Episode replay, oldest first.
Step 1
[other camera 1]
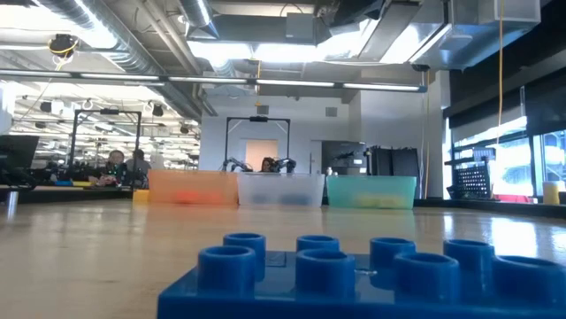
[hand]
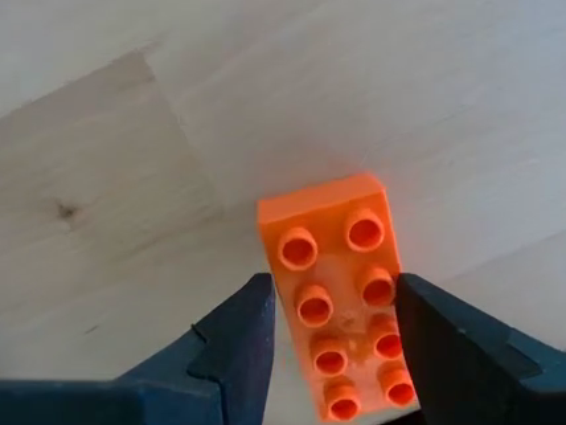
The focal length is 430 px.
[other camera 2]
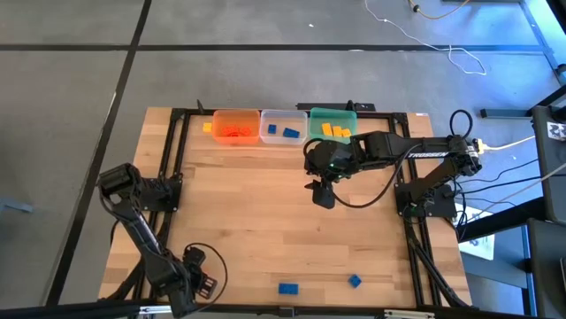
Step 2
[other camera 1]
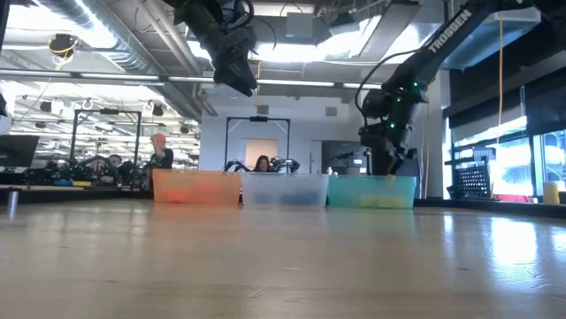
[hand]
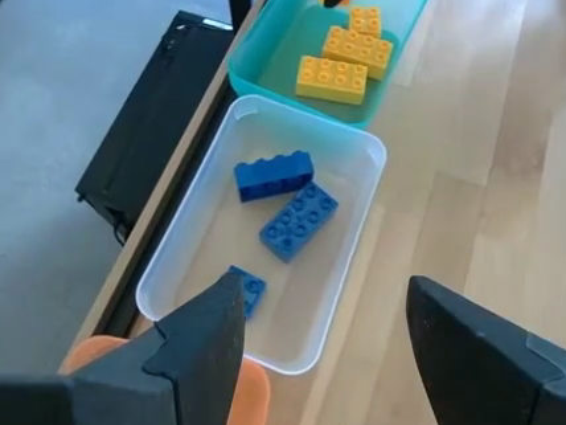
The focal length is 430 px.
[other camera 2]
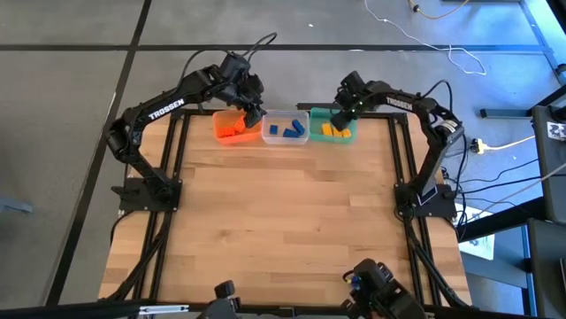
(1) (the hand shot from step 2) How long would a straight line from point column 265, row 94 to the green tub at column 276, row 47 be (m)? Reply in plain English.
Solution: Straight-line distance, point column 265, row 94 to the green tub at column 276, row 47: 0.12 m.
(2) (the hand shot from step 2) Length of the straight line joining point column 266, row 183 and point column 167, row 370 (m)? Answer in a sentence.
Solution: The Euclidean distance from point column 266, row 183 to point column 167, row 370 measures 0.30 m.
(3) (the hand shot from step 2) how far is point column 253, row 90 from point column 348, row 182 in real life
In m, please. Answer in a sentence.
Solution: The distance of point column 348, row 182 from point column 253, row 90 is about 0.12 m.
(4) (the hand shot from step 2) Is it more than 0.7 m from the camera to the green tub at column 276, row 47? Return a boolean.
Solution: false
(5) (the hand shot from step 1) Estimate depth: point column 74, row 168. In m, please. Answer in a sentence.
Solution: The estimated depth of point column 74, row 168 from the camera is 0.12 m.
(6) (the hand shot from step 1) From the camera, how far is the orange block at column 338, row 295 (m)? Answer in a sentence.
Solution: The orange block at column 338, row 295 has a depth from the camera of 0.11 m.
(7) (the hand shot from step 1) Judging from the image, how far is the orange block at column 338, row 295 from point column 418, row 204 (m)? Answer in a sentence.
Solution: A string stretched from the orange block at column 338, row 295 to point column 418, row 204 would measure 0.04 m.
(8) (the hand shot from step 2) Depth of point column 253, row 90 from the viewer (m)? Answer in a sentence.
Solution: Measured from the camera, point column 253, row 90 is 0.36 m away.
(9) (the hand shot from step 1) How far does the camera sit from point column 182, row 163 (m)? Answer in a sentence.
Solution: The range from the camera to point column 182, row 163 is 0.12 m.
